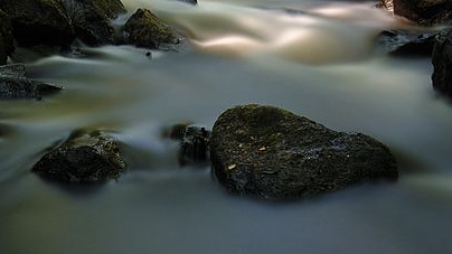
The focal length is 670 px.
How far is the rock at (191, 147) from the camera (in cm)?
344.5
